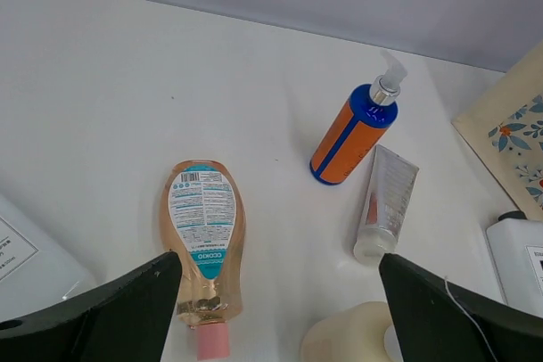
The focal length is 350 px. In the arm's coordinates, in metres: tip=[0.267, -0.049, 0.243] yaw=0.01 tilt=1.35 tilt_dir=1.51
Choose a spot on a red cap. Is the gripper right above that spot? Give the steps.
Red cap: at (212, 338)
Going straight down, the gripper lands at: (220, 332)
Offset right in the picture ≈ -0.007 m
Offset up in the picture ≈ -0.006 m
Picture right, in the arm's axes = (cos(yaw), sin(yaw)) = (cos(0.01), sin(0.01)) = (1.000, 0.010)
Picture up, in the arm's axes = (-sin(yaw), cos(yaw)) = (-0.010, 1.000)
Move = offset right × picture right + offset up × picture up = -0.007 × (1.000, 0.010) + (-0.006) × (-0.010, 1.000) = (-0.007, -0.006) m
Goal = tip + move = (0.267, -0.049) + (-0.007, -0.006) = (0.260, -0.055) m
Length of the move = √((-0.007)² + (-0.006)²) = 0.009 m
Lined up (within 0.02 m)? 0.009 < 0.02, so yes
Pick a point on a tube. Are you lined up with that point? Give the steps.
Tube: at (393, 176)
Going straight down, the gripper lands at: (220, 332)
Offset right in the picture ≈ 0.224 m
Offset up in the picture ≈ 0.225 m
Picture right, in the arm's axes = (cos(yaw), sin(yaw)) = (cos(0.01), sin(0.01)) = (1.000, 0.010)
Picture up, in the arm's axes = (-sin(yaw), cos(yaw)) = (-0.010, 1.000)
Move = offset right × picture right + offset up × picture up = 0.224 × (1.000, 0.010) + 0.225 × (-0.010, 1.000) = (0.222, 0.227) m
Goal = tip + move = (0.267, -0.049) + (0.222, 0.227) = (0.489, 0.178) m
Length of the move = √(0.222² + 0.227²) = 0.318 m
Lined up (within 0.02 m)? 0.318 ≥ 0.02, so no
